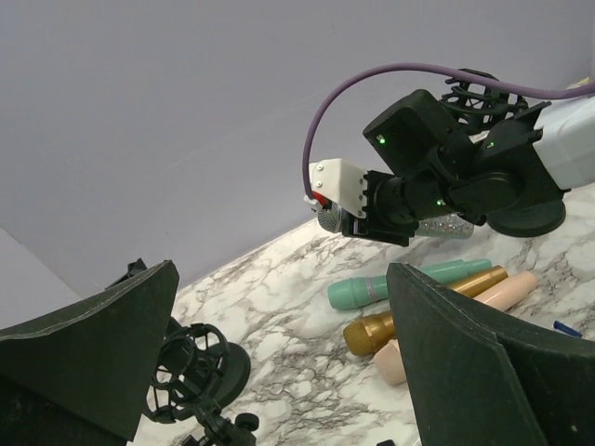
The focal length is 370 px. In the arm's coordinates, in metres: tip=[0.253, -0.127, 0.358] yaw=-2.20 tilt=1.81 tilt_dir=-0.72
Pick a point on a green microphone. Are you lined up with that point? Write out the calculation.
Green microphone: at (351, 293)
Going straight down, the gripper lands: below the picture
Gap right in the picture ≈ -0.024 m
Gap up in the picture ≈ 0.273 m
Picture right, in the arm's axes = (cos(yaw), sin(yaw)) = (cos(-2.20), sin(-2.20)) = (-0.589, -0.808)
Picture up, in the arm's axes = (-sin(yaw), cos(yaw)) = (0.808, -0.589)
Move = gap right * picture right + gap up * picture up = -0.024 * (-0.589, -0.808) + 0.273 * (0.808, -0.589) = (0.235, -0.141) m
Target = tip + move = (0.253, -0.127) + (0.235, -0.141) = (0.488, -0.268) m
Length of the move = sqrt(0.235^2 + (-0.141)^2) = 0.274 m
Lined up (within 0.02 m)? 0.274 >= 0.02, so no
